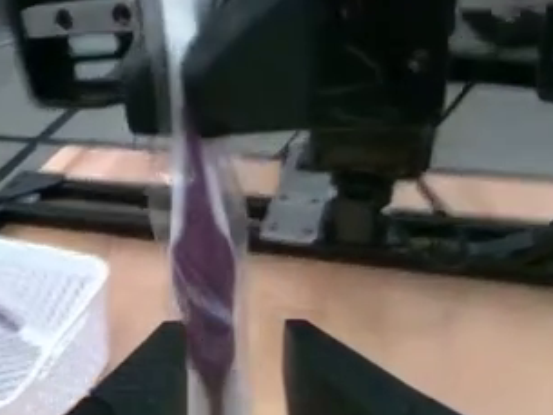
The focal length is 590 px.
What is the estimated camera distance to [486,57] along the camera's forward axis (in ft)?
2.749

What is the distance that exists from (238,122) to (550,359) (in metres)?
0.422

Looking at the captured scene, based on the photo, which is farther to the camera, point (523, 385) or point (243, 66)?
point (523, 385)

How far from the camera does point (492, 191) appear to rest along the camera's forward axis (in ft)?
2.132

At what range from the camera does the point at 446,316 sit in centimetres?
49.2

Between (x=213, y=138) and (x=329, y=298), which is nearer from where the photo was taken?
(x=213, y=138)

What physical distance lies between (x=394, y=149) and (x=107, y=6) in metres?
0.370

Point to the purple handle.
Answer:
(205, 269)

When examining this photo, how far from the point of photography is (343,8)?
0.451 feet

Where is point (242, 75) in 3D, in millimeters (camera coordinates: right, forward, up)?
(-6, 105, 23)

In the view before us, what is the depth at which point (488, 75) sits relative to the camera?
852 millimetres

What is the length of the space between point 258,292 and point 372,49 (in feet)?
1.273

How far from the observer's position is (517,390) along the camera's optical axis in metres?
0.430

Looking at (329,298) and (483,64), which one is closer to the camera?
(329,298)

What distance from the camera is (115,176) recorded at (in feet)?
2.192

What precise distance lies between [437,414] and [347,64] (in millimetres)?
86

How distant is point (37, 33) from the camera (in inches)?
6.89

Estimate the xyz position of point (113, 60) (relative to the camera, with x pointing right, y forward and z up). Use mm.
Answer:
(-54, 190, 49)
